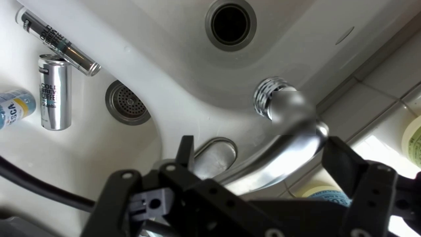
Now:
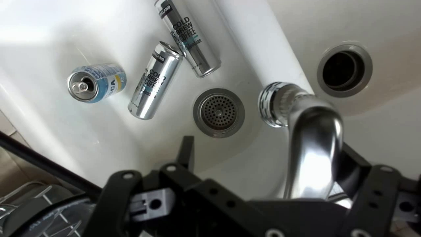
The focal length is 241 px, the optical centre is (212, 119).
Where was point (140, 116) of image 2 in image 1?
[56, 128]
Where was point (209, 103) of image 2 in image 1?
[120, 95]
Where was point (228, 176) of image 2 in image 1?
[155, 155]
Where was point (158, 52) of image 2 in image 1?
[41, 66]
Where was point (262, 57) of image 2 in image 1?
[85, 43]
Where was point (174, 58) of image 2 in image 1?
[59, 66]
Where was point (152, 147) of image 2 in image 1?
[85, 151]
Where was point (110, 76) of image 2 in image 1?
[6, 102]
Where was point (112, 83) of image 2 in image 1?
[10, 107]
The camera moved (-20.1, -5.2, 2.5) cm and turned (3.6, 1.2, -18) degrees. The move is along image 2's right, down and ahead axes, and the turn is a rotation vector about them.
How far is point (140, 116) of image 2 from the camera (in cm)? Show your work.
Same point in image 1: (56, 128)
Lens distortion: small
Without the rotation = (56, 128) rotated by (-3.6, -1.2, 18) degrees = (52, 93)
Parallax in x = 52 − 140 = -88 px
Pixels from centre = 52 − 212 = -160 px
Depth = (focal length × move right − pixels from centre × move ahead) ÷ parallax = (241 × (-20.1) − (-160) × 2.5) ÷ (-88) = (-4844.1 − (-400)) ÷ (-88) = -4444.1 ÷ (-88) = 50.5 cm
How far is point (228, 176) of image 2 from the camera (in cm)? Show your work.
Same point in image 1: (155, 155)
Lens distortion: small
Without the rotation = (155, 155) rotated by (-3.6, -1.2, 18) degrees = (138, 150)
Parallax in x = 138 − 228 = -90 px
Pixels from centre = 138 − 212 = -74 px
Depth = (focal length × move right − pixels from centre × move ahead) ÷ parallax = (241 × (-20.1) − (-74) × 2.5) ÷ (-90) = (-4844.1 − (-185)) ÷ (-90) = -4659.1 ÷ (-90) = 51.8 cm
